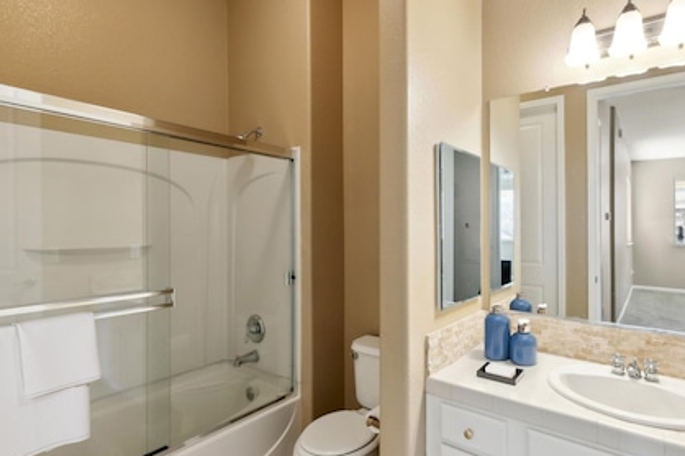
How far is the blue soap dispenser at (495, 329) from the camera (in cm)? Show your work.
Opposite edges: (497, 305), (497, 361)
Physical span ≈ 22.3 cm
Apparent span = 361 − 305 = 56 px
Focal length ≈ 380 px
Distance = focal length × physical span ÷ apparent span = 380 × 22.3 ÷ 56 = 151.3 cm
